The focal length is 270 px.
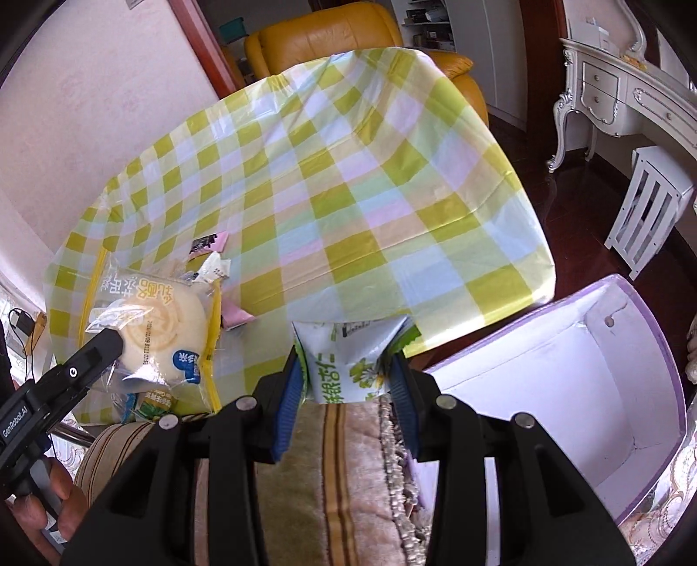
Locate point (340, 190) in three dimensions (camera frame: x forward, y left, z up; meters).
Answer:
(0.362, 0.009, 0.136)

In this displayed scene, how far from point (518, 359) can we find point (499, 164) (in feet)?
0.804

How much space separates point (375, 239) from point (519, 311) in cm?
16.9

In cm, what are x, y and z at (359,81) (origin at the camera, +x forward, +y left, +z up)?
(40.8, -2.3, 39.8)

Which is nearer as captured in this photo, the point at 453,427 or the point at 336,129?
the point at 453,427

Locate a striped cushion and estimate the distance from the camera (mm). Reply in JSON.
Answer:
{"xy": [330, 469], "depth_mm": 146}

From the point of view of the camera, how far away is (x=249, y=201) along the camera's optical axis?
1.400 ft

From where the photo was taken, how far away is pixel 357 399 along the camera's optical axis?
120 mm

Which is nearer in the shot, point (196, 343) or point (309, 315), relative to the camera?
point (196, 343)

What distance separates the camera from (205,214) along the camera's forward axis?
46.1 cm

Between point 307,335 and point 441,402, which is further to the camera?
point 307,335

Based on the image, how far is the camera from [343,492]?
0.132m

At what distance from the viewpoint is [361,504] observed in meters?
0.126

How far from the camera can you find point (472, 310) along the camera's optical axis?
21.5 centimetres

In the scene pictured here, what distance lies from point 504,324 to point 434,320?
7.4 centimetres

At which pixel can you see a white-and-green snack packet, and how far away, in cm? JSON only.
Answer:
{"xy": [353, 361], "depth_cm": 11.0}

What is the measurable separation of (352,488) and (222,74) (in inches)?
36.96

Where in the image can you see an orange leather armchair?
(348, 39)

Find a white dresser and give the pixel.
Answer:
[631,87]

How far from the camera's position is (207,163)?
52.2 centimetres

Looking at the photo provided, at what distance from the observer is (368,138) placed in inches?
15.12
